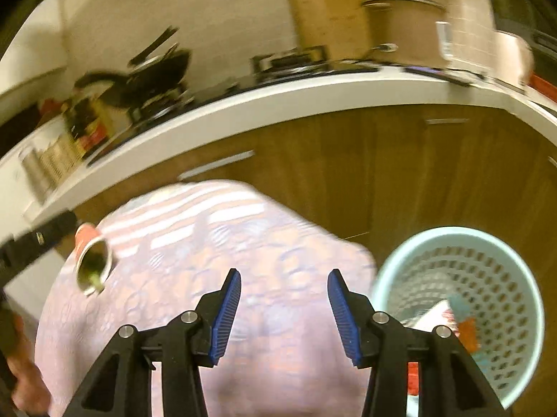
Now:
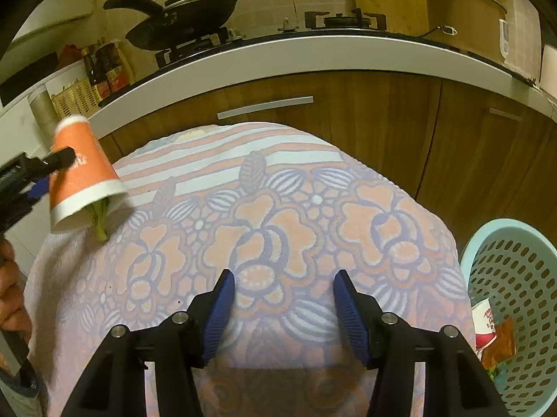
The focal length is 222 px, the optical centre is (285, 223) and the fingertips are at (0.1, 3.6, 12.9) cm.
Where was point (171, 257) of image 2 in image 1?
[151, 293]
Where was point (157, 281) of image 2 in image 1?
[144, 311]
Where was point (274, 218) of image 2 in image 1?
[212, 263]
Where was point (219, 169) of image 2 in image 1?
[180, 227]
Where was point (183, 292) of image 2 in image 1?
[160, 316]
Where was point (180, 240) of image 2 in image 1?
[156, 281]
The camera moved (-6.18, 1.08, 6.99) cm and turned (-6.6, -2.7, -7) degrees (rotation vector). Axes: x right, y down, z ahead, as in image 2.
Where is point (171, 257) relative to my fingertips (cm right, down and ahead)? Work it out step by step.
Same point in image 1: (151, 293)
Lens distortion: too large to triangulate
Depth ≈ 15.7 cm
Right of the camera ≈ -9.0 cm
Down from the camera ≈ 2.7 cm
From the fingertips = (right, down, depth) - fingertips = (-9.0, 2.7, 15.7) - (0.1, 3.6, 12.9) = (-9.1, -0.9, 2.8) cm
Would the fingertips close on that exact spot? no
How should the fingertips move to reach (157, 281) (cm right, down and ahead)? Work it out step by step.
Same point in image 1: (144, 311)
Lens distortion: too large to triangulate
Depth ≈ 14.5 cm
Right of the camera ≈ -9.9 cm
Down from the camera ≈ 4.5 cm
From the fingertips = (right, down, depth) - fingertips = (-9.9, 4.5, 14.5) - (0.1, 3.6, 12.9) = (-10.0, 0.9, 1.6) cm
Would the fingertips close on that exact spot? no
